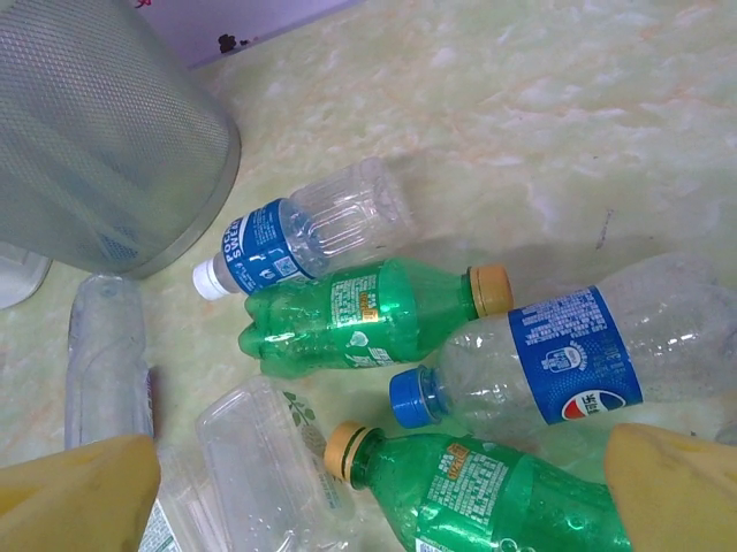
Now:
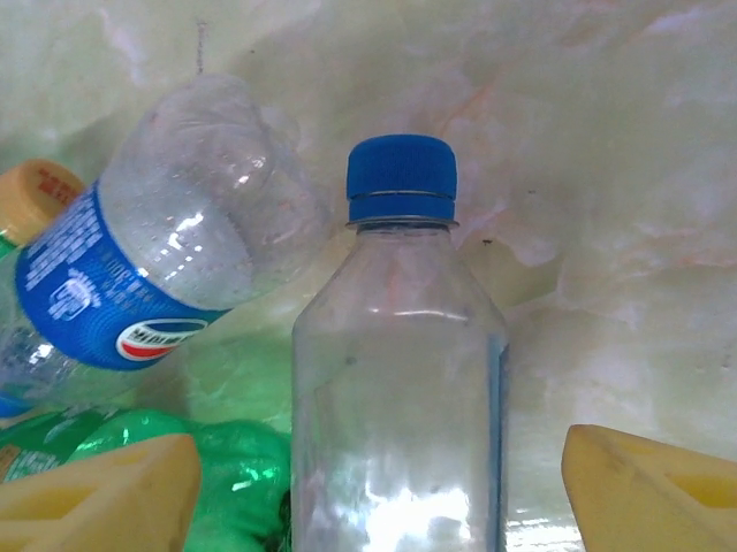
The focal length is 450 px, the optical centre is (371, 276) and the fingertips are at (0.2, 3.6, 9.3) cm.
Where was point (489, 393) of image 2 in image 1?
out of view
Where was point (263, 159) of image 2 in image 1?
out of view
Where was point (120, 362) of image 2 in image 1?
[555, 413]
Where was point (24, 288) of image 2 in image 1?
[524, 342]
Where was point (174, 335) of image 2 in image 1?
[601, 407]
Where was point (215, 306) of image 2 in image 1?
[650, 396]
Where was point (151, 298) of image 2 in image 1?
[622, 376]
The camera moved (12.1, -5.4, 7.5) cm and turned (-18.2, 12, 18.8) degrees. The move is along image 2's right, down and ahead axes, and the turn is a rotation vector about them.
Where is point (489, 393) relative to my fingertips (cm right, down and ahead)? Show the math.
Match in image 1: out of view, so can't triangulate
Depth by eye ~ 10.0 cm
Right of the camera = (x - centre x) * depth / focal length = (489 - 371) * 10.0 / 450 = 2.6 cm
Down from the camera = (y - centre y) * depth / focal length = (393 - 276) * 10.0 / 450 = 2.6 cm
Offset = (right, down, depth) - fingertips = (2.6, 2.6, 10.0) - (0.2, 3.6, 9.3) = (2.4, -1.0, 0.7) cm
If I closed now, would that point be between the fingertips? maybe
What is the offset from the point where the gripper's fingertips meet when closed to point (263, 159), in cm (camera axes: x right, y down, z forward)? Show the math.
Match in image 1: out of view, so can't triangulate
Depth by eye ~ 11.3 cm
Right of the camera = (x - centre x) * depth / focal length = (263 - 371) * 11.3 / 450 = -2.7 cm
Down from the camera = (y - centre y) * depth / focal length = (159 - 276) * 11.3 / 450 = -2.9 cm
Offset = (right, down, depth) - fingertips = (-2.7, -2.9, 11.3) - (0.2, 3.6, 9.3) = (-2.9, -6.5, 2.0) cm
If I closed now, would that point be between the fingertips? no
